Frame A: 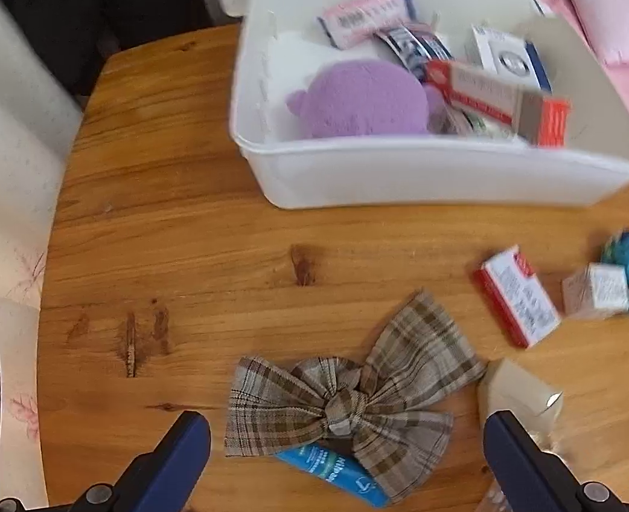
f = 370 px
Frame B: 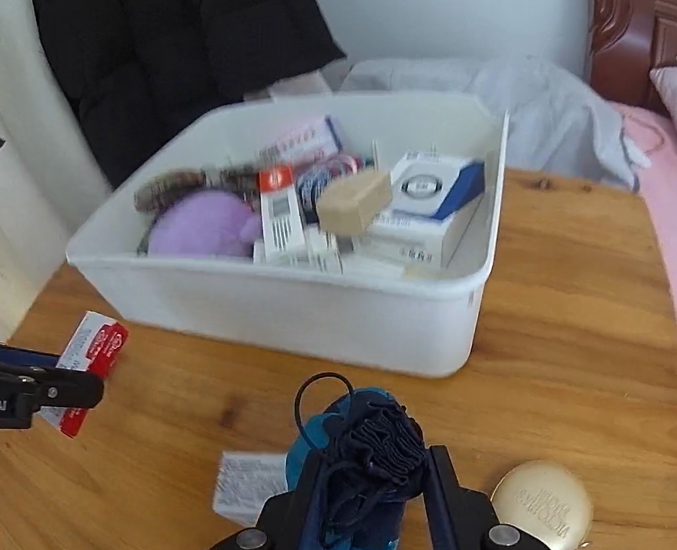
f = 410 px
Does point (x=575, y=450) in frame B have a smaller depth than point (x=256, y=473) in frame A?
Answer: yes
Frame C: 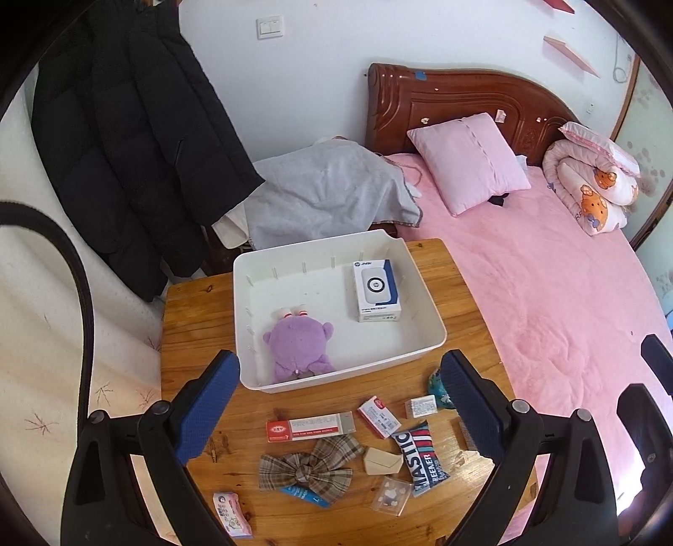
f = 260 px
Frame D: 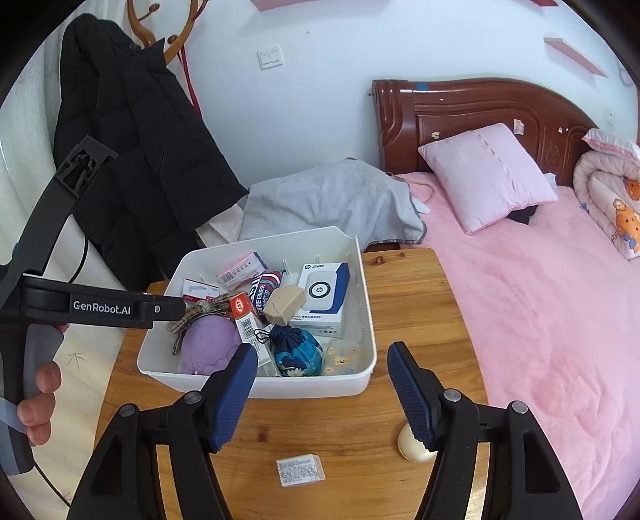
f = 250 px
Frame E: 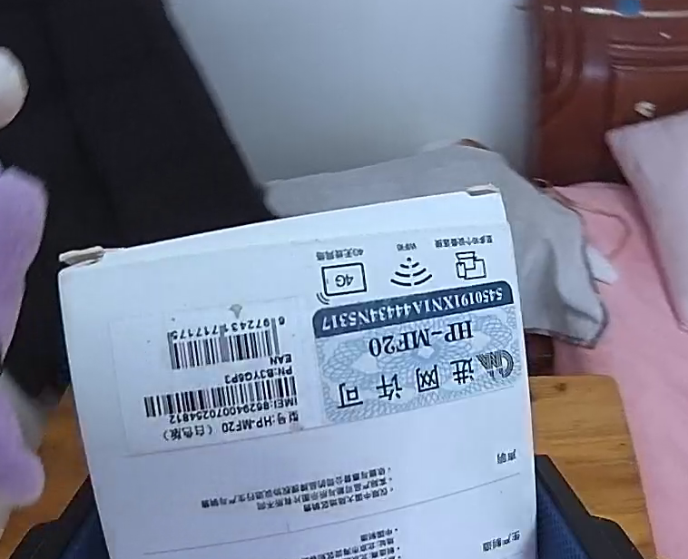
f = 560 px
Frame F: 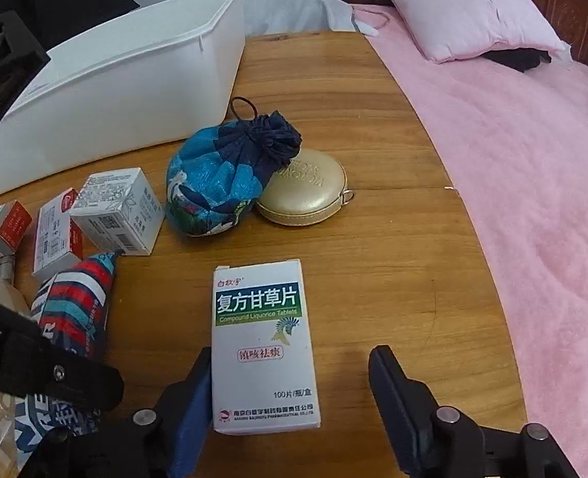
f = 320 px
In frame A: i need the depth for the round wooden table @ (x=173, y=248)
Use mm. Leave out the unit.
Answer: 285
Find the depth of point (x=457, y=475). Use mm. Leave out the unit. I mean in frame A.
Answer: 222
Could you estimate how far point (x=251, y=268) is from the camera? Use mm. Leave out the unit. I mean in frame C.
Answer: 468
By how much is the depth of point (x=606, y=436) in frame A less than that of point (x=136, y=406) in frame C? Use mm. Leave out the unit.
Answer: 133
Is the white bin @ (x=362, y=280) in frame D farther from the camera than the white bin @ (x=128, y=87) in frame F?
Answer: yes
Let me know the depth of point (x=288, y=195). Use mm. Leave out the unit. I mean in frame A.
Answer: 258
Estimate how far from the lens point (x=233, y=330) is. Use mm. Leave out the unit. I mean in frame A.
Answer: 271
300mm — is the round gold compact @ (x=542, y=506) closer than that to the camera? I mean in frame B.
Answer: yes
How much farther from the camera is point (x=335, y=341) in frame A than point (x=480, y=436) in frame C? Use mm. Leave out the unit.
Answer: 198
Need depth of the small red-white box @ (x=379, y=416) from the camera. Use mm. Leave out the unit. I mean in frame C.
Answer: 386
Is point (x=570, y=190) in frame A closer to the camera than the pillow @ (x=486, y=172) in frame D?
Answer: yes
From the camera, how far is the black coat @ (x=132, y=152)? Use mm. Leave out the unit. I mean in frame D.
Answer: 379
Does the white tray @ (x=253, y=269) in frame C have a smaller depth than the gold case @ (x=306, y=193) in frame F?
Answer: no
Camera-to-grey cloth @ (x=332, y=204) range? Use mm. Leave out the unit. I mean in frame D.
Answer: 671
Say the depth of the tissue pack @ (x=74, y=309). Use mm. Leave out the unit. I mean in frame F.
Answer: 119
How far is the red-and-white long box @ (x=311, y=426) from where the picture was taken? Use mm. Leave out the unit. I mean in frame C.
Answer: 361
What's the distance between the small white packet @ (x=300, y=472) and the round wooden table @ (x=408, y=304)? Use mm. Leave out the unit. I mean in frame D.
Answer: 275
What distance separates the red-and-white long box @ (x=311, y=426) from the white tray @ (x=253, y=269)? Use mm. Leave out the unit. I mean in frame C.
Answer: 300
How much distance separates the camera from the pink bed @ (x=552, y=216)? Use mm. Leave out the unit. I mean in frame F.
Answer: 304
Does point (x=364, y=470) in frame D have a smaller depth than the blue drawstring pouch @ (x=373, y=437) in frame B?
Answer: no
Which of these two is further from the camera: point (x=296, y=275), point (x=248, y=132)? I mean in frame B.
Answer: point (x=248, y=132)
